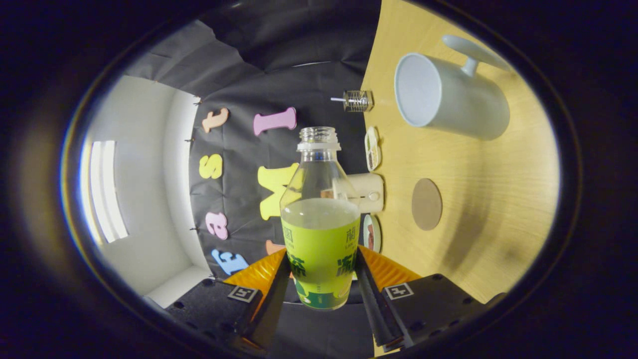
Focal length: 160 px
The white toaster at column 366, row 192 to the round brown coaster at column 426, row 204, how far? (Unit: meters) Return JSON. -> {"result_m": 0.243}
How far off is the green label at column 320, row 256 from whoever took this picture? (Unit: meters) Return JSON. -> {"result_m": 0.099}
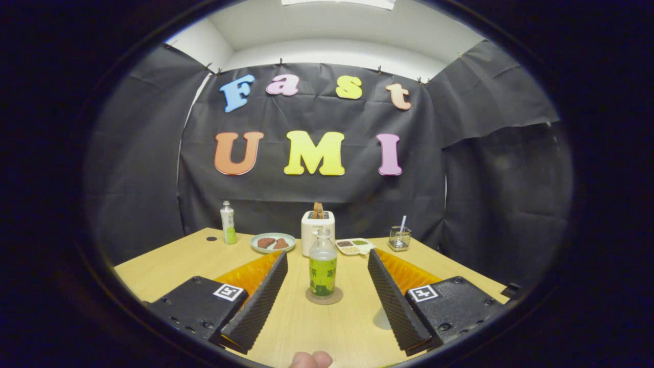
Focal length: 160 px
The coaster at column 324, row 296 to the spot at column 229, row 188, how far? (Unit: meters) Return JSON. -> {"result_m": 0.777}
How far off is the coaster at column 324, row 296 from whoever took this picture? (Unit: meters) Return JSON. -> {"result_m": 0.303}
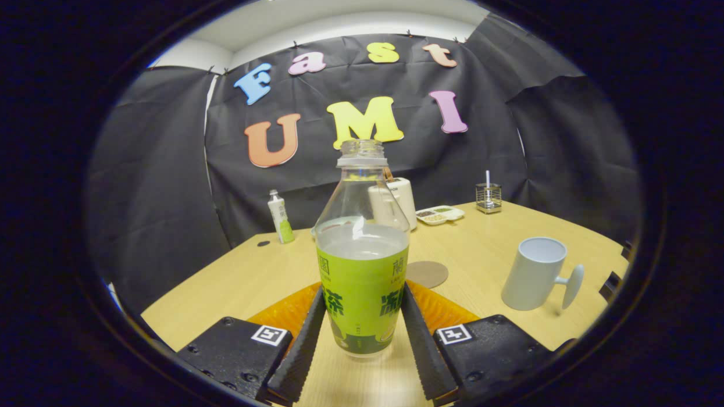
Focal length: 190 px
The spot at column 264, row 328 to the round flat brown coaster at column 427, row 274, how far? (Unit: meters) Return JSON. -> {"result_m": 0.293}
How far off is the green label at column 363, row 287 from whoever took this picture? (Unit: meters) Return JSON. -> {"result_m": 0.100}
